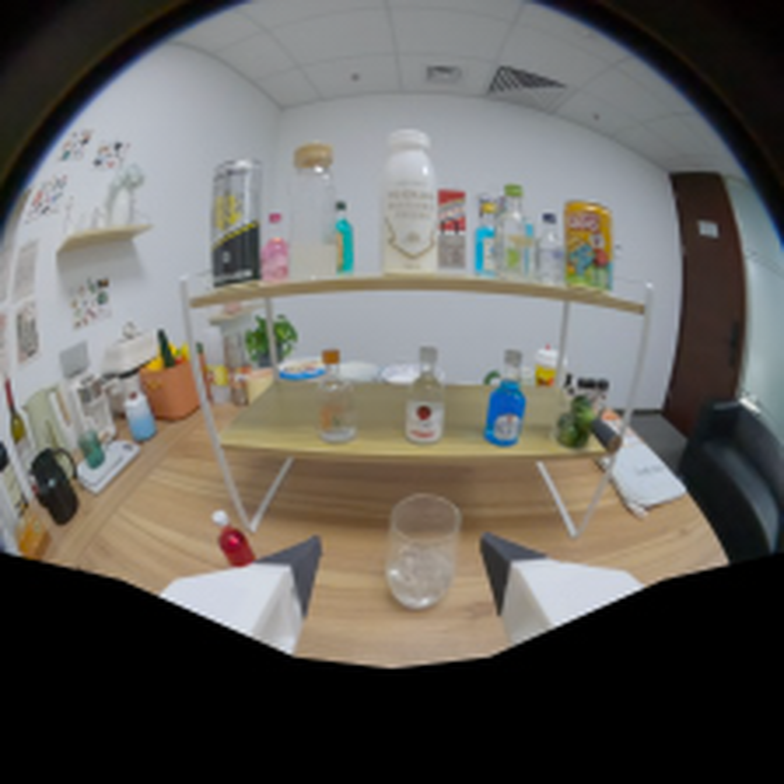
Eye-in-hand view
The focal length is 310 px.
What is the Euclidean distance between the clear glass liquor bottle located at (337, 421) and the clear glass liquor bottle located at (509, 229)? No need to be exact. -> roughly 25 cm
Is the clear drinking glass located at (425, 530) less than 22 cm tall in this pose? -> Yes.
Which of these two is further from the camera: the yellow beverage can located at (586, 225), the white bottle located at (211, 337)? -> The white bottle is further.
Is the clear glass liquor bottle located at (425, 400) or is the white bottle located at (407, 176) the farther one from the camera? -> The clear glass liquor bottle, it's more distant.
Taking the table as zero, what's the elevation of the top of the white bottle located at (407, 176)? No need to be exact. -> It reaches 47 cm.
